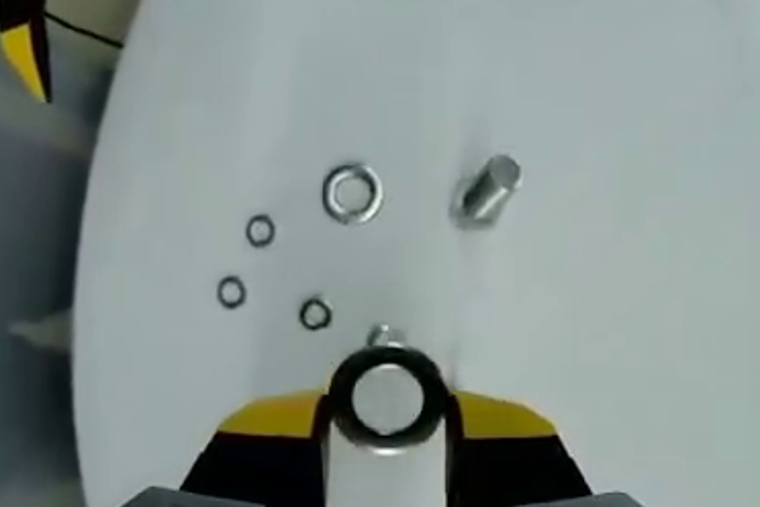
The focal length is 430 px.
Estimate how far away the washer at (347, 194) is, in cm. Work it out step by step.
Real size ≈ 3.5 cm
Endpoints: (323, 194), (383, 194)
Size in the image = 383 - 323 = 60 px
Distance = focal length · real size / size in the image = 430 · 3.5 / 60 = 25.1 cm
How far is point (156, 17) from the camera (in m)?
0.292
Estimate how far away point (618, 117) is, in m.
0.265
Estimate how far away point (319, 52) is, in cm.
27.8
